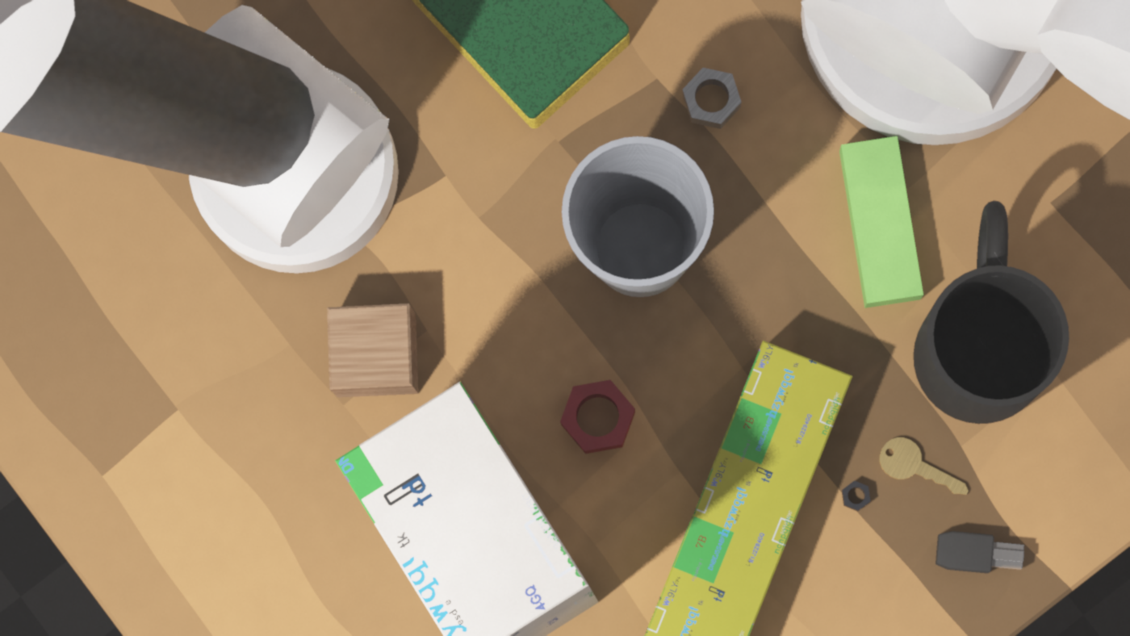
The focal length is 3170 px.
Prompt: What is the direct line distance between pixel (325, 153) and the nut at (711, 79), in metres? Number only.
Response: 0.24

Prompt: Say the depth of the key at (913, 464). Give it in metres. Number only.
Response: 1.54

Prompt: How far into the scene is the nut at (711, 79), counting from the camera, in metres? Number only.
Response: 1.56

